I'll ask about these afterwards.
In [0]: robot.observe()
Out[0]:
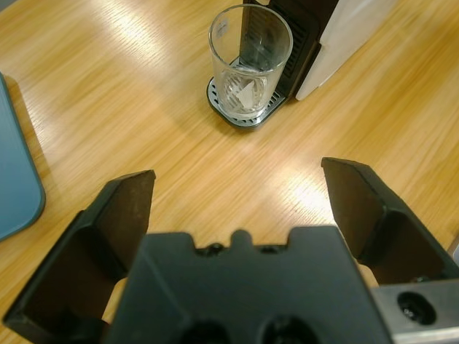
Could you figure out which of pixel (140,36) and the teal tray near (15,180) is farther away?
pixel (140,36)
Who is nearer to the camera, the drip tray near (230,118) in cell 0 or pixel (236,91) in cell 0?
pixel (236,91) in cell 0
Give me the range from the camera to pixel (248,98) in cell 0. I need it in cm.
22.7
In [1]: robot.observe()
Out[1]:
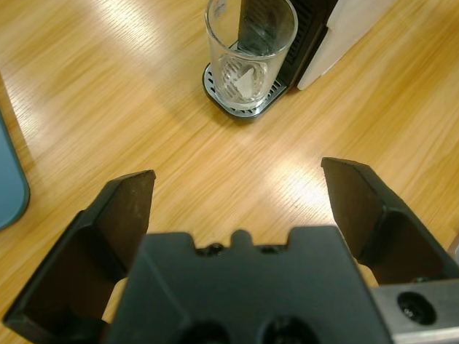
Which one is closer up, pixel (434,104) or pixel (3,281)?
pixel (3,281)
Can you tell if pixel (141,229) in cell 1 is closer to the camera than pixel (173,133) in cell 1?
yes
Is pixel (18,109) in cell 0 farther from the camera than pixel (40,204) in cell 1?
yes
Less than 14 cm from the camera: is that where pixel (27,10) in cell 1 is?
no
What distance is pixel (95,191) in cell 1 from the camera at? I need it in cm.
24.5
